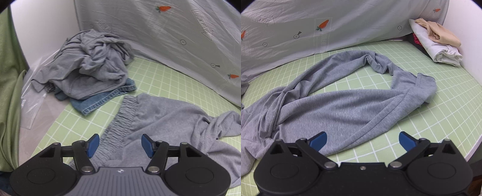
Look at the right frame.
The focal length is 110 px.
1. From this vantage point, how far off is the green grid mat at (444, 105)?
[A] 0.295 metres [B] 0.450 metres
A
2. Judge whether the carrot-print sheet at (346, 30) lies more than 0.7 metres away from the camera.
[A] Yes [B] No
B
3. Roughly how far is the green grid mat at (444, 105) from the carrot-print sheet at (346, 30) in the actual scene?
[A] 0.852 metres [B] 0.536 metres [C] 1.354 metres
B
